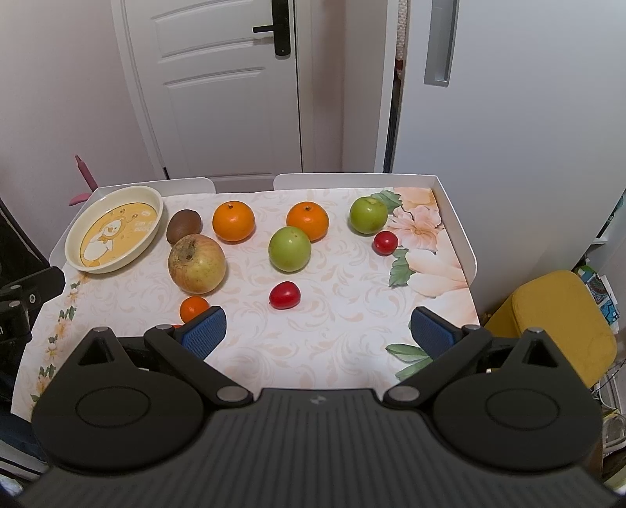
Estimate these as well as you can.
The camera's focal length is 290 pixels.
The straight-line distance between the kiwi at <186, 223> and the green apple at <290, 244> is 17.2 cm.
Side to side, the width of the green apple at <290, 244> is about 5.3 cm.
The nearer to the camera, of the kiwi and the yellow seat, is the kiwi.
